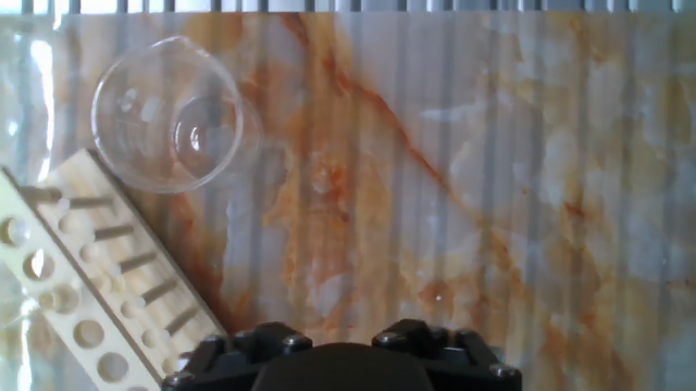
Query: Farther one, the point at (x=452, y=128) or the point at (x=126, y=369)? Answer in a sentence.
Result: Measured from the camera, the farther of the point at (x=452, y=128) and the point at (x=126, y=369) is the point at (x=452, y=128).
Query: How far is the point at (x=641, y=150) from where the picture was taken? In cm, please. Answer in a sentence.
Result: The point at (x=641, y=150) is at a depth of 43.7 cm.
Query: What's the distance between the point at (x=641, y=150) and the point at (x=373, y=281)? In cm, please. Answer in a sentence.
Result: The point at (x=373, y=281) lies at a distance from the point at (x=641, y=150) of about 26.4 cm.
Query: depth from camera for the point at (x=383, y=76)
In cm, please. Answer in a sentence.
Result: The distance from the camera to the point at (x=383, y=76) is 42.9 cm.
Query: Estimate the camera's range to the point at (x=88, y=153). In cm, please. Answer in a sentence.
Result: The point at (x=88, y=153) is at a depth of 40.8 cm.
Query: Work out how far the point at (x=373, y=281) is from the camera's viewpoint. In cm, please. Answer in a sentence.
Result: The camera sees the point at (x=373, y=281) at a depth of 42.9 cm.
Query: Please report the distance between the lens and the point at (x=564, y=172). In cm, please. Answer in a sentence.
Result: The camera's distance to the point at (x=564, y=172) comes out to 43.5 cm.
